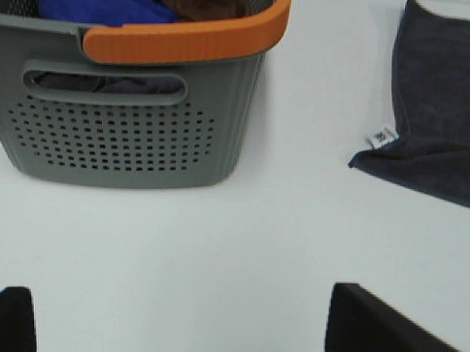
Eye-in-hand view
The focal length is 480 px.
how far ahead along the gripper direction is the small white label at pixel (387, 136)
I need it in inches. Still 15.0 inches.
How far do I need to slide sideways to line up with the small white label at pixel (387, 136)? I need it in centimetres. My estimate is 22.0 centimetres to the right.
